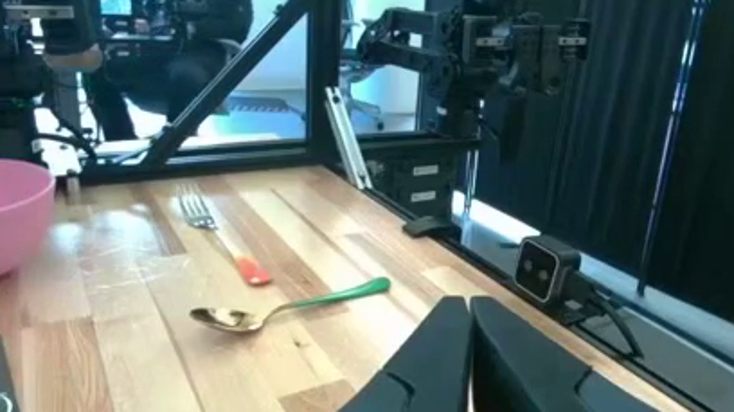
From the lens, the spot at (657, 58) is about 76.3 inches away.
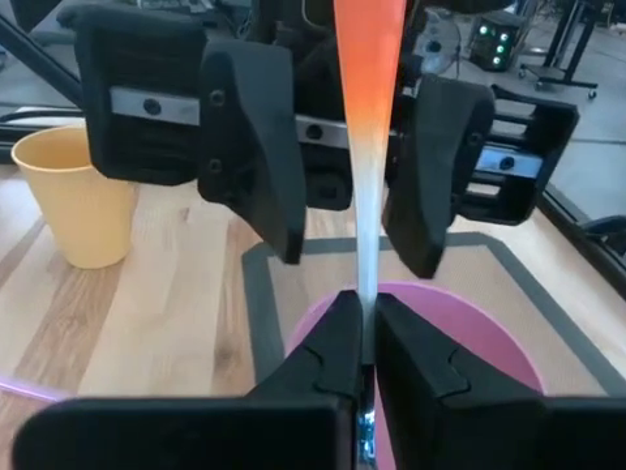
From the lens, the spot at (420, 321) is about 3.4 inches away.
